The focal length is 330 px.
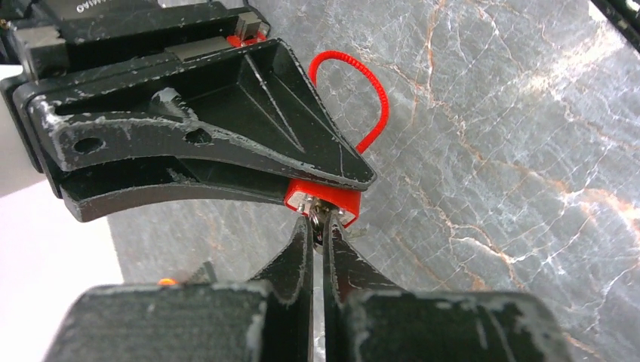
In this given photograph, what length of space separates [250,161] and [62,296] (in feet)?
1.979

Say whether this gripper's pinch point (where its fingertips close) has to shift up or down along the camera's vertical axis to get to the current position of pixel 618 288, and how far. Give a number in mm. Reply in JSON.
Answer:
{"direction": "down", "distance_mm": 39}

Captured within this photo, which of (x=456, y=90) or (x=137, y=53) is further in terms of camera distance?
(x=456, y=90)

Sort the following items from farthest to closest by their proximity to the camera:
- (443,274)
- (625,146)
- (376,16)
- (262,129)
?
(376,16) > (443,274) > (625,146) > (262,129)

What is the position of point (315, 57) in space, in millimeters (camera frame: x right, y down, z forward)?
(-8, -108, 282)

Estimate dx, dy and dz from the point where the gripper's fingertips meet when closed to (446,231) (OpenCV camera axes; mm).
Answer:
(87, 16, 80)

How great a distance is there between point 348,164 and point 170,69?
8.0 cm

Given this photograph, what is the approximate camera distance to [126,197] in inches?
5.24

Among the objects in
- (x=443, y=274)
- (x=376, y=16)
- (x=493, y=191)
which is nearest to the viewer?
(x=493, y=191)

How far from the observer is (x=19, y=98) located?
0.095 meters

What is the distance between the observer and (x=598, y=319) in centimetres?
18.0

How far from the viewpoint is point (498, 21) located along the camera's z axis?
203 millimetres

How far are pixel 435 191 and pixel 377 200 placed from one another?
4.7cm

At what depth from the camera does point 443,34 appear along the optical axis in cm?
22.4

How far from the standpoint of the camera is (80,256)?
57.8cm

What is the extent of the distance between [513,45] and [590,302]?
15.6cm

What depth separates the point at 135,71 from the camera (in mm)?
111

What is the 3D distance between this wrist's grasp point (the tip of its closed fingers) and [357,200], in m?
0.020

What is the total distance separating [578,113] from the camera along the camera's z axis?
18.1 cm

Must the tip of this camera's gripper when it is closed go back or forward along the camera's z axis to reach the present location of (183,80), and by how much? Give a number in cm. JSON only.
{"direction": "back", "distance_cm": 2.8}

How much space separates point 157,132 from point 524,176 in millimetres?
200

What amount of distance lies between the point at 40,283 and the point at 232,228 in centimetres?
39.8

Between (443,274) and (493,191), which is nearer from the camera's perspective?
(493,191)

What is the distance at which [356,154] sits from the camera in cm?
15.4

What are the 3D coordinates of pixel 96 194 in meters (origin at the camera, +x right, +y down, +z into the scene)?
(-0.087, 0.005, 0.123)

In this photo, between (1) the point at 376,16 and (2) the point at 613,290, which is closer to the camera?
(2) the point at 613,290

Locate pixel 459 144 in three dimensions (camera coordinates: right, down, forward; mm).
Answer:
(91, -26, 221)
